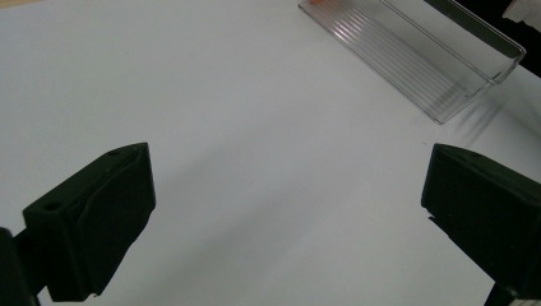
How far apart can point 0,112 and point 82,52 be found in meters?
0.09

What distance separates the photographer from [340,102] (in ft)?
1.03

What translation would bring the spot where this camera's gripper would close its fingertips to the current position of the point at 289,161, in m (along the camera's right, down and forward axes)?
(0.007, 0.006, 0.148)

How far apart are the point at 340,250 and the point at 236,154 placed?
0.12 metres

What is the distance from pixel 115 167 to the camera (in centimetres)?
7.1

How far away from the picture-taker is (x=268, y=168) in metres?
0.25

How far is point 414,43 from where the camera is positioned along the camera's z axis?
0.41 m

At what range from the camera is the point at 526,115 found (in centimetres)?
37.7

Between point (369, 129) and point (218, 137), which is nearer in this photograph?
point (218, 137)

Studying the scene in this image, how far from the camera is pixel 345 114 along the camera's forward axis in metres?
0.31

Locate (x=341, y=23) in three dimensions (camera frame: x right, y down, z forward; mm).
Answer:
(100, -184, 391)

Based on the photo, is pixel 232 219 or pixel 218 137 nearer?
pixel 232 219

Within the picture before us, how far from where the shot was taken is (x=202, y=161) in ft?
0.79

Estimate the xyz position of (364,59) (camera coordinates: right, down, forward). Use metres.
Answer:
(0.122, -0.123, 0.361)

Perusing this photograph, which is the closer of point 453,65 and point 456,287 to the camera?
point 456,287

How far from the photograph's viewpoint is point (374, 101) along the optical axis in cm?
32.6

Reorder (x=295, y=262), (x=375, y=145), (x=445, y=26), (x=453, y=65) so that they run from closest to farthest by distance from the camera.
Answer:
(x=295, y=262) → (x=375, y=145) → (x=445, y=26) → (x=453, y=65)

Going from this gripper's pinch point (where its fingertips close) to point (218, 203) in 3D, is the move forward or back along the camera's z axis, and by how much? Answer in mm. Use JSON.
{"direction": "forward", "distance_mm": 114}

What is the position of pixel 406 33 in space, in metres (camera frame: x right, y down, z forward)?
(0.206, -0.181, 0.417)

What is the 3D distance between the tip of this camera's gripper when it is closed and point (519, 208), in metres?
0.07

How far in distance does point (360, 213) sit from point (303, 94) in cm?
14.0

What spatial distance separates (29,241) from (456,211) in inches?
4.08

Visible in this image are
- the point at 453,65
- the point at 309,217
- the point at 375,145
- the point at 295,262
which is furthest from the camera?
the point at 453,65

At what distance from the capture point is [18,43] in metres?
0.26

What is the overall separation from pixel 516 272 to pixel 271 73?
28.3 centimetres

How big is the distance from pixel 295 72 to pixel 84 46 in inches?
8.71

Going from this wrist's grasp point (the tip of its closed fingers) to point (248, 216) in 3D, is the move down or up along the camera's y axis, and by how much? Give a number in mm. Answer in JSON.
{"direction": "down", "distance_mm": 49}
